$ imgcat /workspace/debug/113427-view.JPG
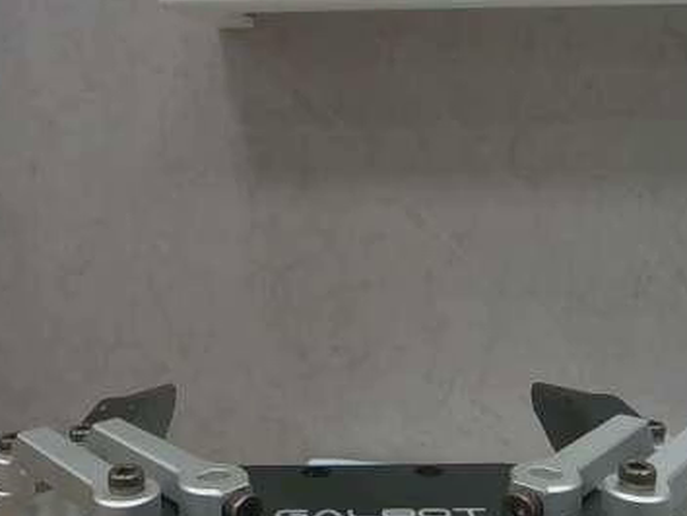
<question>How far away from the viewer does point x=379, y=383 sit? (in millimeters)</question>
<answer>646</answer>
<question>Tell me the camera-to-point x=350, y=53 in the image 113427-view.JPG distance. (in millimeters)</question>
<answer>597</answer>
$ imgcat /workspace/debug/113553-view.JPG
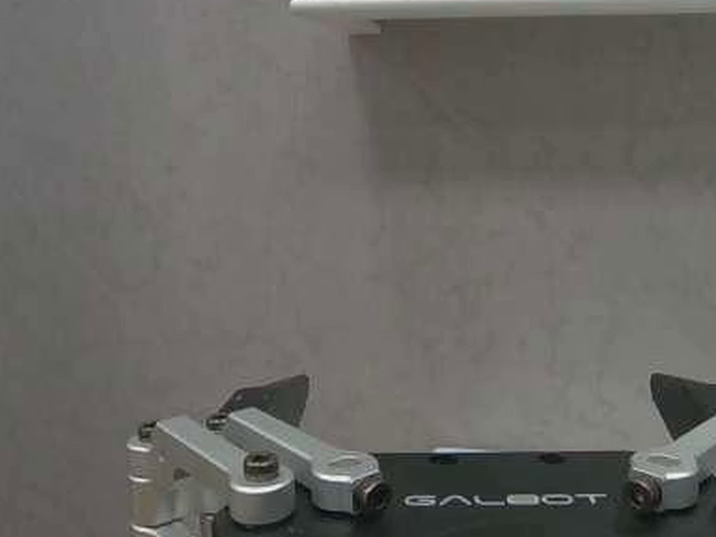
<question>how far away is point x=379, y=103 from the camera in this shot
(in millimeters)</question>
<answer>619</answer>
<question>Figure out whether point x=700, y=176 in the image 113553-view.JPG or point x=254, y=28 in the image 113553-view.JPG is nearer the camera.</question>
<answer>point x=700, y=176 in the image 113553-view.JPG</answer>
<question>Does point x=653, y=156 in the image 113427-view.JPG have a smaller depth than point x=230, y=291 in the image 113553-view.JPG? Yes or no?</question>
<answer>yes</answer>
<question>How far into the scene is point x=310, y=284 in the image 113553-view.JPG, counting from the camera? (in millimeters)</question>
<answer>672</answer>
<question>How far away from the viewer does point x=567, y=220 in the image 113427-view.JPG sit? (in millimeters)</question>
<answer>597</answer>
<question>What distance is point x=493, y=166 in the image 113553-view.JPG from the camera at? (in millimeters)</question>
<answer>601</answer>
